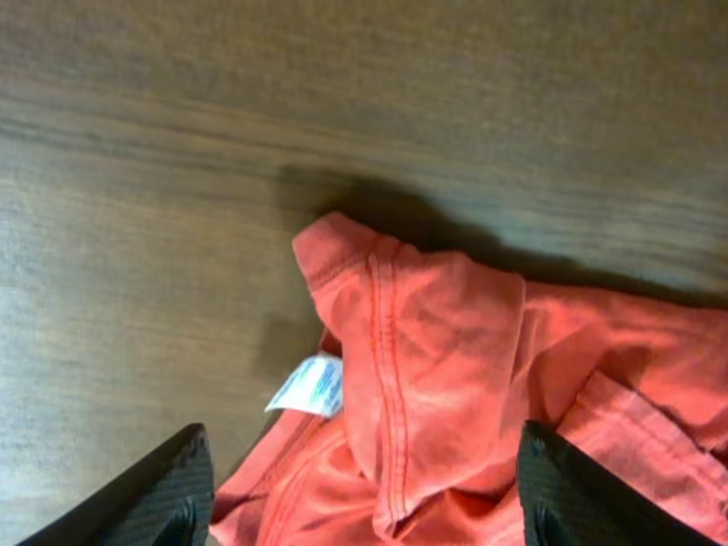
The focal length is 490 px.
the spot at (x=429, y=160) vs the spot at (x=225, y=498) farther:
the spot at (x=225, y=498)
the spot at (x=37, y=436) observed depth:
8.6 inches
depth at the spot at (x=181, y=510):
3.2 inches
